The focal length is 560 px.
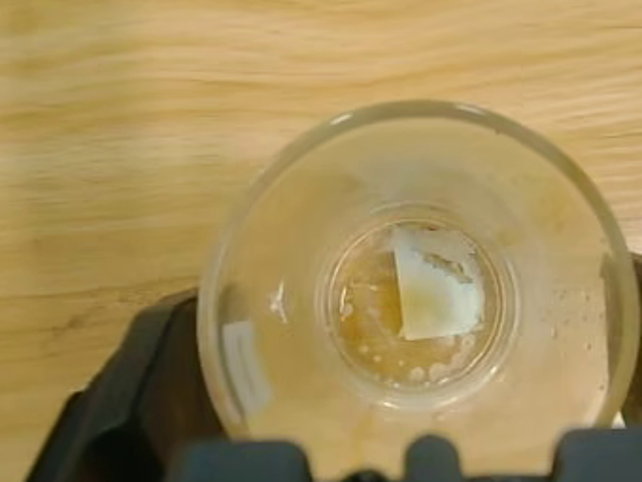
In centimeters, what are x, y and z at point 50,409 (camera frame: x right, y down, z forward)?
(-8.4, 5.3, 18.6)

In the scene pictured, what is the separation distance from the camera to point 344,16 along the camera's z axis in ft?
0.58

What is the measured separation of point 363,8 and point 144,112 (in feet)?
0.24

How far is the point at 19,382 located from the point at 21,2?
0.375 feet

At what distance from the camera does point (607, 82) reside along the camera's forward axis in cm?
16.5

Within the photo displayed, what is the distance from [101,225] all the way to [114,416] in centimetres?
11.0

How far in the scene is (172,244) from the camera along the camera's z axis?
18.2 centimetres

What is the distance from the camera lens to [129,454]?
86 mm

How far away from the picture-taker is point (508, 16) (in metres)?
0.17

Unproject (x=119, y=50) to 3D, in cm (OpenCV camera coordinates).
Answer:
(-5.8, -5.6, 18.7)

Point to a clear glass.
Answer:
[422, 295]

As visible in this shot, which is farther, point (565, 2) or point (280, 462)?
point (565, 2)

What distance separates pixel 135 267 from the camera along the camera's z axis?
184 millimetres

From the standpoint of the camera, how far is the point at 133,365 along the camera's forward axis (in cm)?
9.6

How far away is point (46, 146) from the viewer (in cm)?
18.9

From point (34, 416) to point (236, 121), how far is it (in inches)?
4.38
